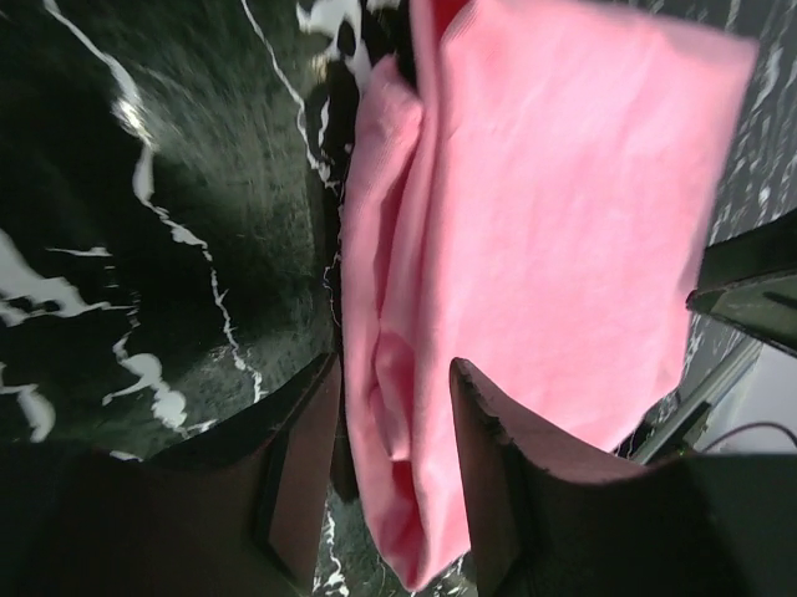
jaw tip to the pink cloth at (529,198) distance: 78 mm
